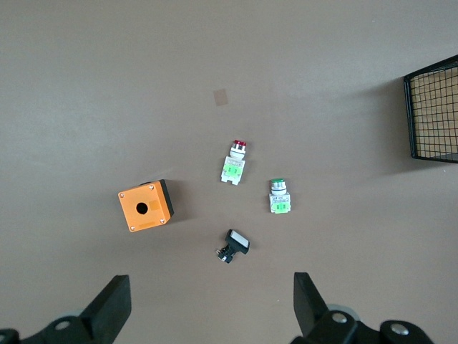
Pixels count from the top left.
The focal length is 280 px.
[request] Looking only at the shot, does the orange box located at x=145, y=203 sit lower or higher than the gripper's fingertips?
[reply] Higher
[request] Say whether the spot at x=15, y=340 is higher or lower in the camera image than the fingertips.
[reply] Lower
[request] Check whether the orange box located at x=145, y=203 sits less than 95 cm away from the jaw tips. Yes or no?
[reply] Yes
